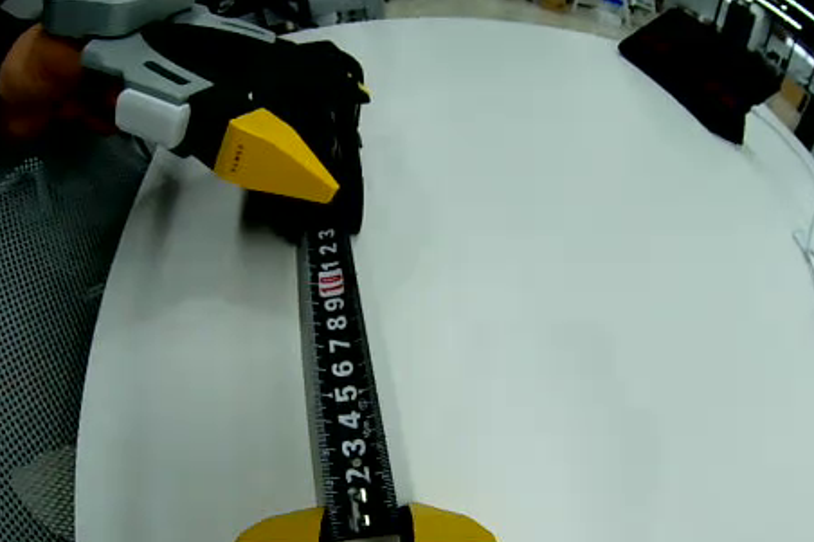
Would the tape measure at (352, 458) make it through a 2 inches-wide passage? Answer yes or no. yes
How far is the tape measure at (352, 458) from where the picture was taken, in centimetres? approximately 11.2 centimetres
